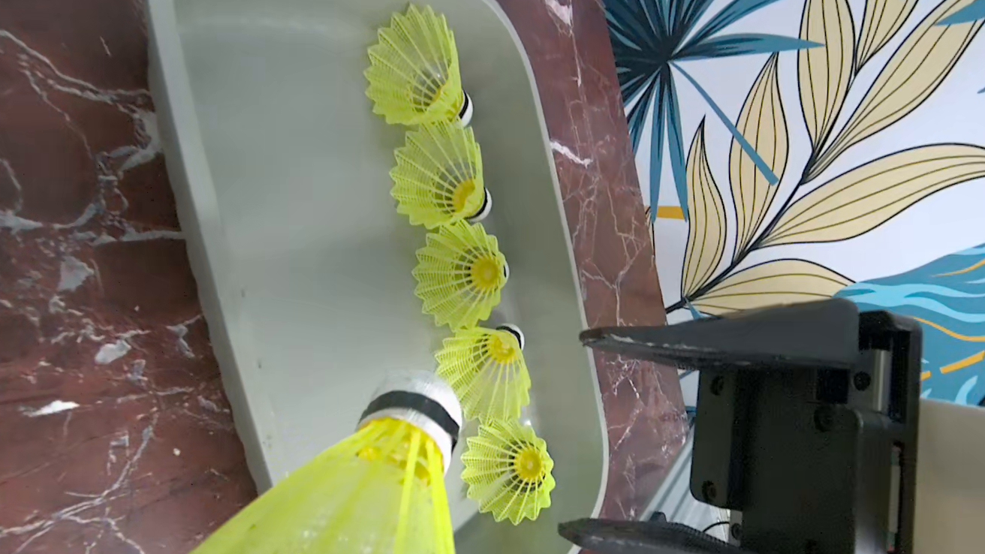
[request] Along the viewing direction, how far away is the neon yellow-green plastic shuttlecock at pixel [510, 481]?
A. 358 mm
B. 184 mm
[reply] A
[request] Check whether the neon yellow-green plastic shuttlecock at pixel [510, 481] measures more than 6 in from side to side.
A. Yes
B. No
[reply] B
